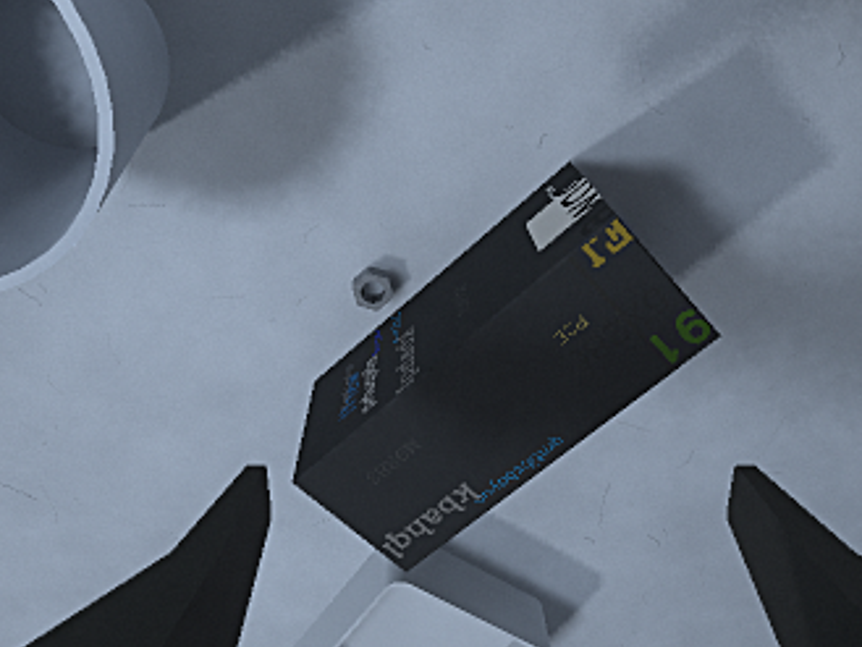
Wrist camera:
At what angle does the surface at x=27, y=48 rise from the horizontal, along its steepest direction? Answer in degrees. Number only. 0
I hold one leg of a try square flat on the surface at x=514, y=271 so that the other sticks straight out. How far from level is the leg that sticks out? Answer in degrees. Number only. 0
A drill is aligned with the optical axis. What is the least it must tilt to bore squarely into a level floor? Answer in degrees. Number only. 26
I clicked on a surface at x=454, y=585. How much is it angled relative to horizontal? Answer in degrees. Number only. 90
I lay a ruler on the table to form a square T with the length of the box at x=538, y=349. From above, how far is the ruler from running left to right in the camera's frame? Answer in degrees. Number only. 51
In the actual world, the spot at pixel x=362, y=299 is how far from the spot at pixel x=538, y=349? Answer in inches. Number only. 2.9
